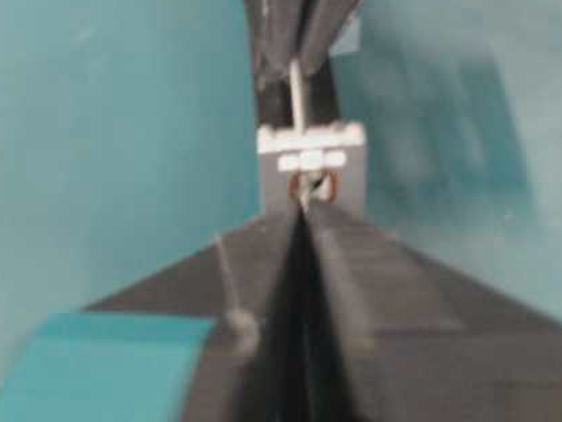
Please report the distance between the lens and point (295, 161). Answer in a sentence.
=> The camera is 171 mm from point (295, 161).
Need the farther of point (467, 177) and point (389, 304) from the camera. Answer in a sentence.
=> Point (467, 177) is further.
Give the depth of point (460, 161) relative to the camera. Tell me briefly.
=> Close to 238 mm.
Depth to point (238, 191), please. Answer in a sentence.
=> The camera is 230 mm from point (238, 191).
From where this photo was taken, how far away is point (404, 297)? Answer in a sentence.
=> It's about 95 mm away.
